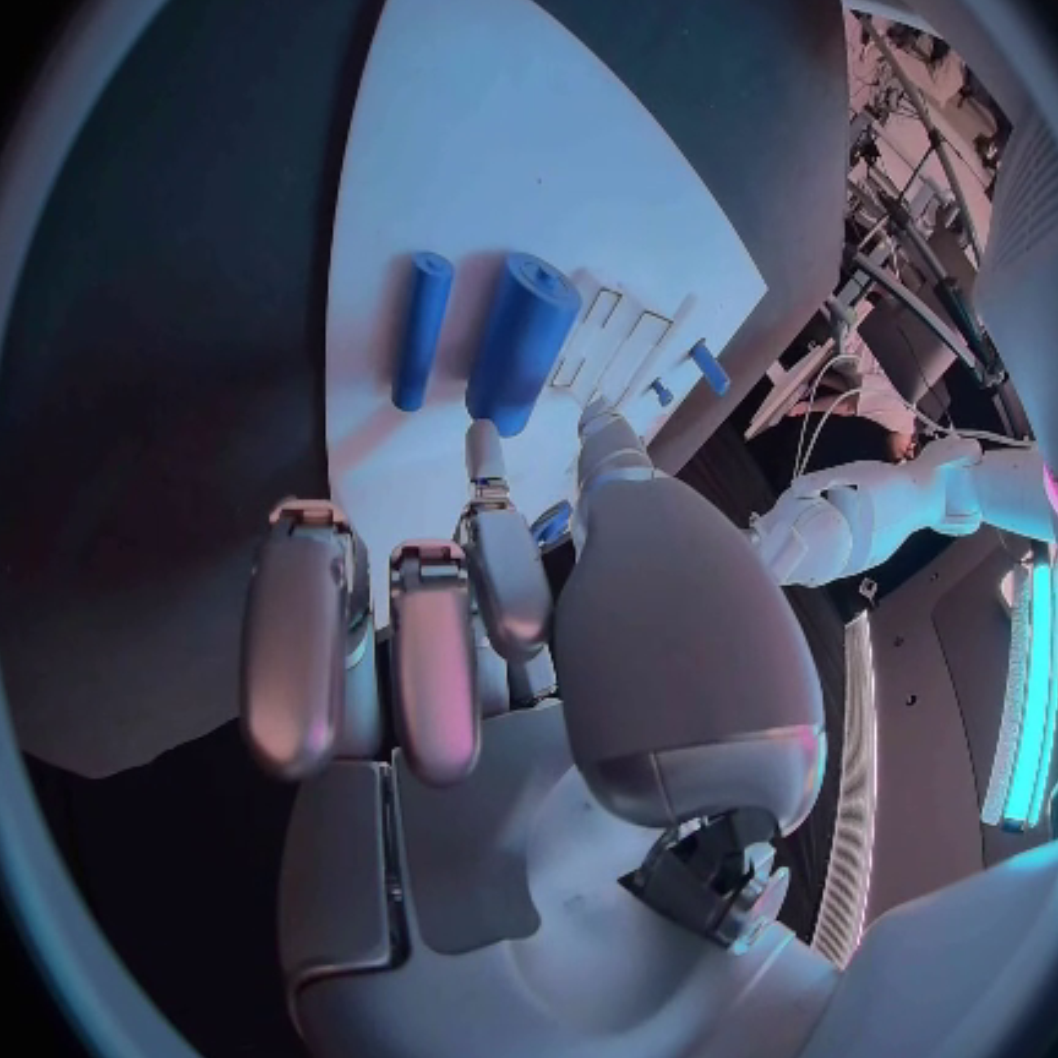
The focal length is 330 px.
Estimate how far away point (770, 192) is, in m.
0.168
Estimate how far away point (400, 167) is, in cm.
6.8
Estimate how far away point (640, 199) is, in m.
0.126
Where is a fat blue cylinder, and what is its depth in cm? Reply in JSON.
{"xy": [520, 341], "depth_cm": 11.5}
